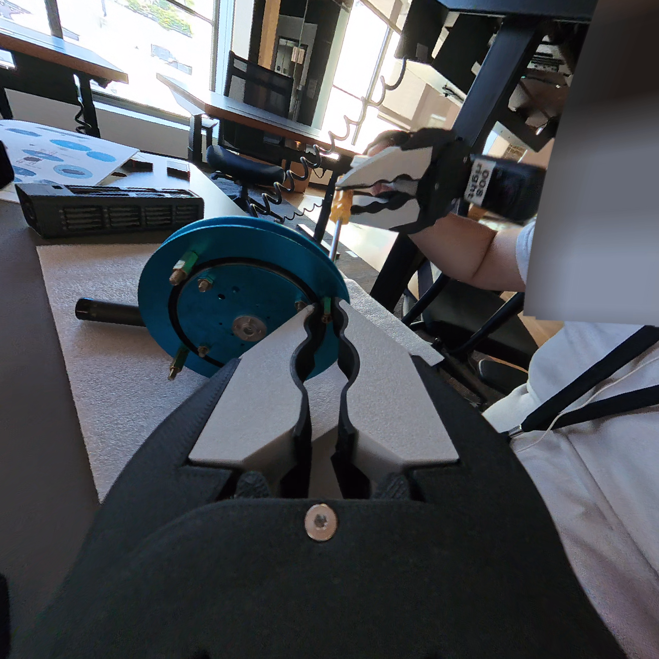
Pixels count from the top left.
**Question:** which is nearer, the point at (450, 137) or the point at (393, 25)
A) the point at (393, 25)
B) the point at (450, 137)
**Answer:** B

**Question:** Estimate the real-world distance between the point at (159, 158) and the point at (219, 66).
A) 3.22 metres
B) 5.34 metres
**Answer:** A

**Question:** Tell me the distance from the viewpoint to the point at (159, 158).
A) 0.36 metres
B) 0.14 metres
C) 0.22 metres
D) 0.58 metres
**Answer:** D

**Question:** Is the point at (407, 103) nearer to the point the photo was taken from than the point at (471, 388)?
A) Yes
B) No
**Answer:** B

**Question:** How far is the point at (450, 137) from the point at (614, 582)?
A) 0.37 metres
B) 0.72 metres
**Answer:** A

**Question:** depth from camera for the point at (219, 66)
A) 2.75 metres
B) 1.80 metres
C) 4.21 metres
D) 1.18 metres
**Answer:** A

